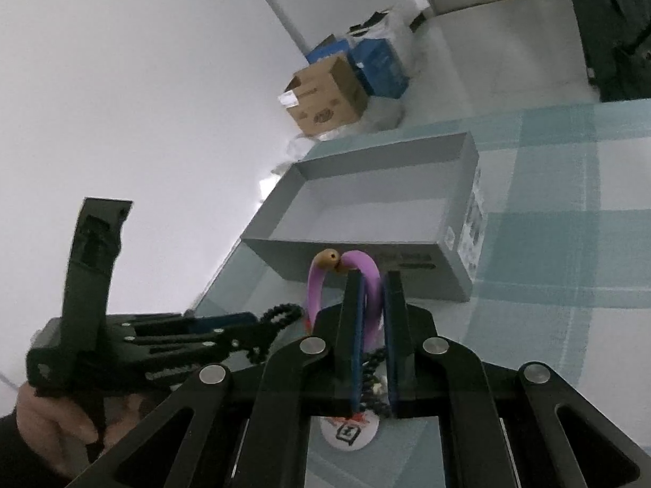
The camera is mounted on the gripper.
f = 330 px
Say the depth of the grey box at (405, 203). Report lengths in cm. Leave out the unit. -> 28.6
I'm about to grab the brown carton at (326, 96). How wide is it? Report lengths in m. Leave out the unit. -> 0.288
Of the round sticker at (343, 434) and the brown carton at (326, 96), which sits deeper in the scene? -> brown carton
